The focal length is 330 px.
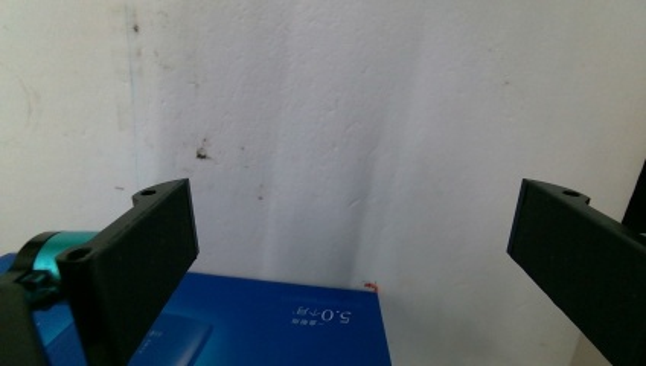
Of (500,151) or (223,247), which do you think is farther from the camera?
(223,247)

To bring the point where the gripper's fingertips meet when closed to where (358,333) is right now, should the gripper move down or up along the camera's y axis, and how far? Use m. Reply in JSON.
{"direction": "down", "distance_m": 0.074}

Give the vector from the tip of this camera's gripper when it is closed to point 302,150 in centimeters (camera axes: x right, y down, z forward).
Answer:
(-2.2, -2.7, 8.1)

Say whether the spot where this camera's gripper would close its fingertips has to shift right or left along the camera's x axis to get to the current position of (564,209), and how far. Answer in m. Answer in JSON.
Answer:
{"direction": "right", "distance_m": 0.049}

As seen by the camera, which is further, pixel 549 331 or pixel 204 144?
pixel 549 331

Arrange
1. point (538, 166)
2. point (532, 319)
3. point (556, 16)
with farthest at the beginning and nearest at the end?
point (532, 319) > point (538, 166) > point (556, 16)

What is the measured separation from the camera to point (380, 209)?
20.3 centimetres

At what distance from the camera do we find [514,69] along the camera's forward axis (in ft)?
0.59

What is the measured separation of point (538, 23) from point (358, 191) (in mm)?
131

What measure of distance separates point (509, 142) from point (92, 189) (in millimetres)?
254

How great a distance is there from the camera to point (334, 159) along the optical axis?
19.6cm

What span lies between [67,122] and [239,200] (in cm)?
11.1

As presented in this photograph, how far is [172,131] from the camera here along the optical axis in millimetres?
194

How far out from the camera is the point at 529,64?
0.586ft

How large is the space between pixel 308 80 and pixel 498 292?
7.17 inches

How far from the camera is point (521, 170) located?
19.5cm

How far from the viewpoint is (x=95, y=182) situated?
204 mm

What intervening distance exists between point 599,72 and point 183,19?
22.8cm

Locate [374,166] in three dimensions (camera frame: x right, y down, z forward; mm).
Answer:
(30, -10, 196)

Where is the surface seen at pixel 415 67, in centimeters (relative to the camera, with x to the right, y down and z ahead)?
(5.0, -6.3, 18.1)

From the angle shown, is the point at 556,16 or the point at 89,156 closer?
the point at 556,16

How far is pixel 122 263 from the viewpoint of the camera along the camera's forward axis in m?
0.07

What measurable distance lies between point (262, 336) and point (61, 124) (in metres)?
0.17

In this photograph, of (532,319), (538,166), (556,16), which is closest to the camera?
(556,16)

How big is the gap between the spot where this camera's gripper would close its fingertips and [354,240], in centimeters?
10.0

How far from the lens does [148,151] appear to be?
0.20 metres

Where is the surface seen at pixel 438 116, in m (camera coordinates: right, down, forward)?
(0.065, -0.038, 0.188)
